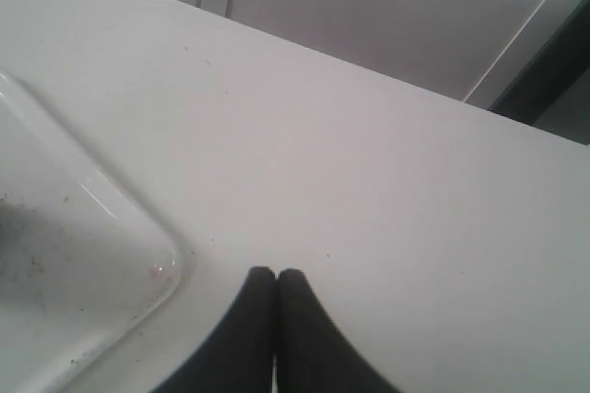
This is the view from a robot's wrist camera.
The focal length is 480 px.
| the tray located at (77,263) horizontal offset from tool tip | left: 5 inches |
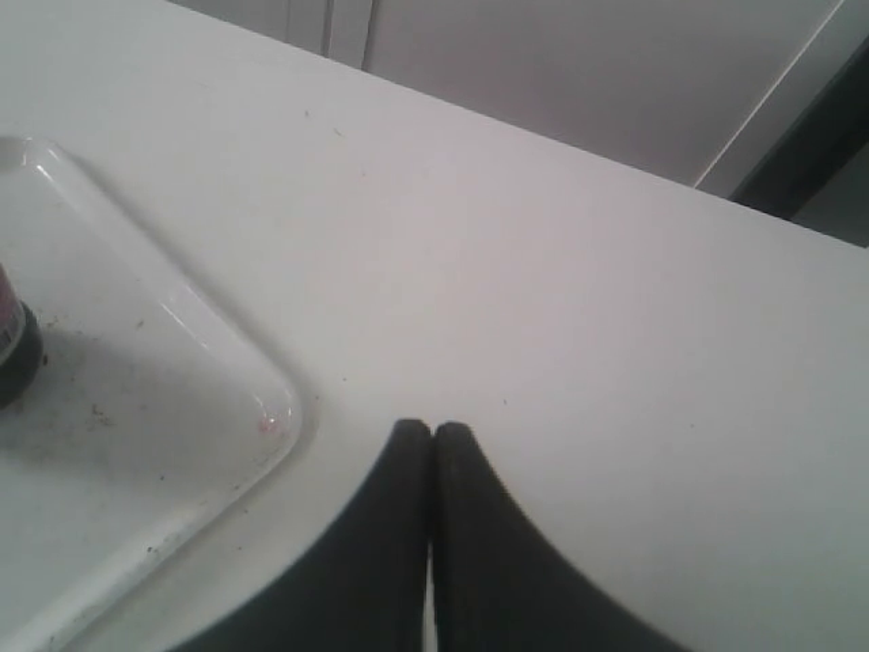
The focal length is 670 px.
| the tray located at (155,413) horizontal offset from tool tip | left: 5 inches |
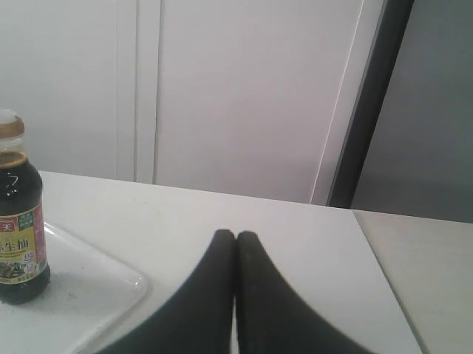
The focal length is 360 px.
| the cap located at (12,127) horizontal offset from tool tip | left: 9 inches |
